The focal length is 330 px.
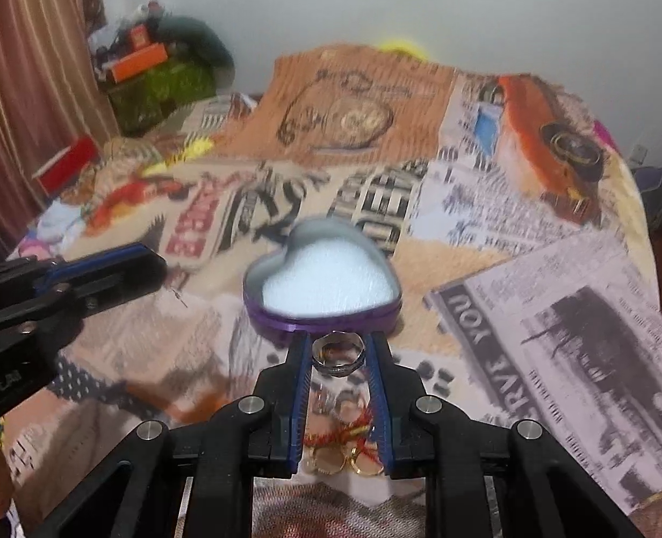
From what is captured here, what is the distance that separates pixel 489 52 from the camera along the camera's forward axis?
1.039 meters

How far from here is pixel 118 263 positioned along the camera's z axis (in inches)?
4.32

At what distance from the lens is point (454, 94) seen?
0.611 metres

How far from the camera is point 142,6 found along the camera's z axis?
108.4 cm

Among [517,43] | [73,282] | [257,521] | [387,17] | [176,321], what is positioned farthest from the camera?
[387,17]

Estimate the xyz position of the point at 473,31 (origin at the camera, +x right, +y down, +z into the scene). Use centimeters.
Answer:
(57.7, -96.0, 100.1)

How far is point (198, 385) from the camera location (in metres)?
0.186

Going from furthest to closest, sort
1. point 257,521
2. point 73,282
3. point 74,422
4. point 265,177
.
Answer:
1. point 265,177
2. point 74,422
3. point 257,521
4. point 73,282

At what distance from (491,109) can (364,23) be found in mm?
941

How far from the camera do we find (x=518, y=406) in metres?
0.163

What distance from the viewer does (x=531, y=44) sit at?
0.926 meters

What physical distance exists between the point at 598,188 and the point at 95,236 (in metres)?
0.783

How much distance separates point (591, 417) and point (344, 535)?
0.158 metres

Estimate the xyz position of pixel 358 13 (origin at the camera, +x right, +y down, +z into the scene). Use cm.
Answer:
(11.7, -109.8, 111.4)

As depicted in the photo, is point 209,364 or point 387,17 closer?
point 209,364

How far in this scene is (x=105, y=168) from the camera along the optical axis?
0.804m

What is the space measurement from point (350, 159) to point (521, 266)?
13.60 inches

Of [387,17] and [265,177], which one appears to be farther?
[387,17]

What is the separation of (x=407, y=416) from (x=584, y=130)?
711 mm

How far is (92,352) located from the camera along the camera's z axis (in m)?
0.218

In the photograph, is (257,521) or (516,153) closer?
(257,521)

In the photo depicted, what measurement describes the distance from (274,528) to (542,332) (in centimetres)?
20.6

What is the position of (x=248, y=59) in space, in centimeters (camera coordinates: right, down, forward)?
(-43.4, -108.7, 144.8)
